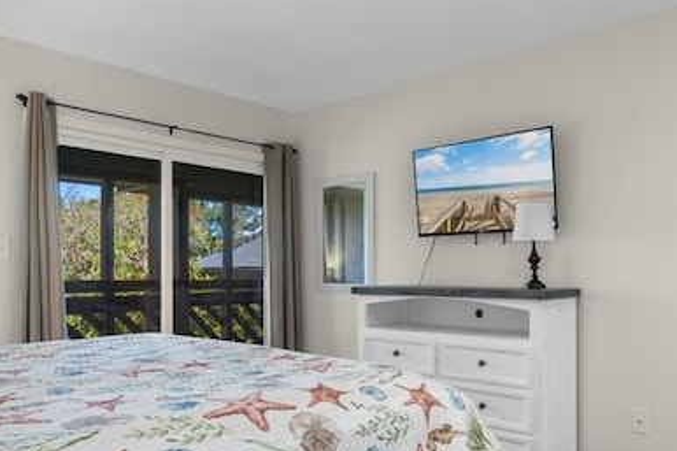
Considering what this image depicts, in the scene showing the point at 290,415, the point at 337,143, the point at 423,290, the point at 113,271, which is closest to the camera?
the point at 290,415

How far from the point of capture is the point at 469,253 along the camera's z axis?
3.53 meters

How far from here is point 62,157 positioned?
11.7 feet

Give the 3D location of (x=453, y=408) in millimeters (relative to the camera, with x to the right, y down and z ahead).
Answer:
(312, 495, 1527)

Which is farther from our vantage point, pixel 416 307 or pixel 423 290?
pixel 416 307

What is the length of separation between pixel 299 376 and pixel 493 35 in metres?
2.38

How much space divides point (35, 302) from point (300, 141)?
7.38 ft

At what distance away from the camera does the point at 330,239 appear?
442cm

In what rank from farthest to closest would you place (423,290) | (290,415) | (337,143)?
1. (337,143)
2. (423,290)
3. (290,415)

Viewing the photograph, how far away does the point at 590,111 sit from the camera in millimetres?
3063

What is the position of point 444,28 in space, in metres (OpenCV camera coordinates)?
(0.57, -1.03, 3.13)

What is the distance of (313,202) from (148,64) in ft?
4.91

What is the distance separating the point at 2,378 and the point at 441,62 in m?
2.89

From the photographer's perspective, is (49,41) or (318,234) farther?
(318,234)

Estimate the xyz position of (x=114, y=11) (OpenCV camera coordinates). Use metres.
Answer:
(-1.08, -1.03, 3.02)

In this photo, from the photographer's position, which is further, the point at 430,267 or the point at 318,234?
the point at 318,234

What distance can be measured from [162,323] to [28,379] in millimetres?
2297

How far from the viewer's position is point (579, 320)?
301 centimetres

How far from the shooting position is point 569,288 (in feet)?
9.78

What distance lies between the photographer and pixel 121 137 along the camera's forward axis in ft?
12.4

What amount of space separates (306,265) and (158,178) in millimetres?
1272

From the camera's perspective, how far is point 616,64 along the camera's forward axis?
299cm

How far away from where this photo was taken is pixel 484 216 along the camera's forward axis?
3367 millimetres
